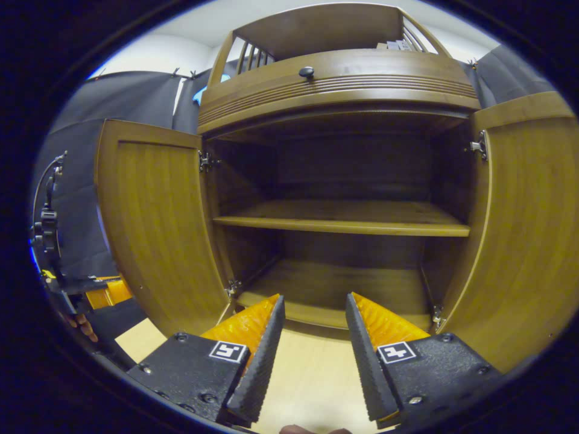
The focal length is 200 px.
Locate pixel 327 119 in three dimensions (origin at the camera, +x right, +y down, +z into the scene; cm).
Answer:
(6.5, -21.0, 32.0)

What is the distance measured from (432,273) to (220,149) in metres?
0.69

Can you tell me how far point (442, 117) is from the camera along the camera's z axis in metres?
0.20

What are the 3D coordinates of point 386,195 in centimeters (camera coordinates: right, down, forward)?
(30.3, -7.9, 55.3)

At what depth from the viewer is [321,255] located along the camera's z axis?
73.5cm

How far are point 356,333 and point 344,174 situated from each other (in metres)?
0.57

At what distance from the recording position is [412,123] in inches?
11.78

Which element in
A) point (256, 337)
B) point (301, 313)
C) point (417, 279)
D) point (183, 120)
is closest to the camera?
point (256, 337)

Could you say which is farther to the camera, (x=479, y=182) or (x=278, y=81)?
(x=278, y=81)

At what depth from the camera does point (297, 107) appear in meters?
0.28

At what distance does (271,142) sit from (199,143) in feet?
0.96

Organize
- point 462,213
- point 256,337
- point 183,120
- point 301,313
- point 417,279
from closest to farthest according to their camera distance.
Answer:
point 256,337 < point 462,213 < point 301,313 < point 417,279 < point 183,120

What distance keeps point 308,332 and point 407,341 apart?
1.691 ft

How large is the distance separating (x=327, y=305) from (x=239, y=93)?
616 millimetres

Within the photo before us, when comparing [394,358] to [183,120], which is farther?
[183,120]

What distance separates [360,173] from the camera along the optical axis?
571 millimetres

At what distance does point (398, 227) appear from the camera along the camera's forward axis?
0.903 feet

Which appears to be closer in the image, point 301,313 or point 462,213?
point 462,213

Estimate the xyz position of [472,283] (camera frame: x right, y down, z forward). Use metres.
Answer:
(0.289, 0.121, 0.187)

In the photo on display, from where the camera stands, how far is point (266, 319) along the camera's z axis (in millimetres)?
108

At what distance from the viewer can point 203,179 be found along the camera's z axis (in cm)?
40.2

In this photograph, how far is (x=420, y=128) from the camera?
34.9 centimetres

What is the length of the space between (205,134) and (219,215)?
0.22m
